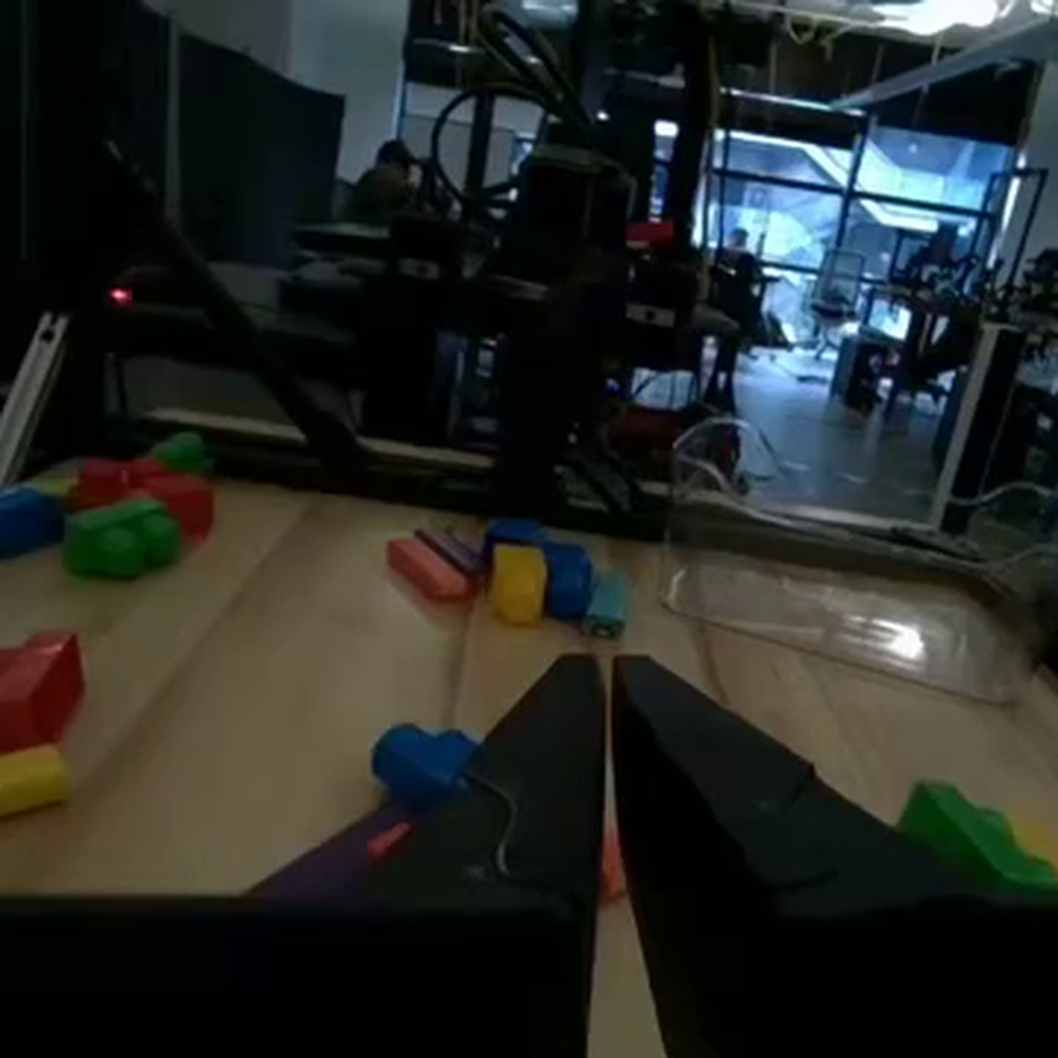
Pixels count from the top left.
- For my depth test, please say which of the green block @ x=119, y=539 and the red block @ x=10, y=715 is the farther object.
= green block
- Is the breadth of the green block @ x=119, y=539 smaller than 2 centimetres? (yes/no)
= No
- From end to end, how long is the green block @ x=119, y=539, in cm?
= 6.2
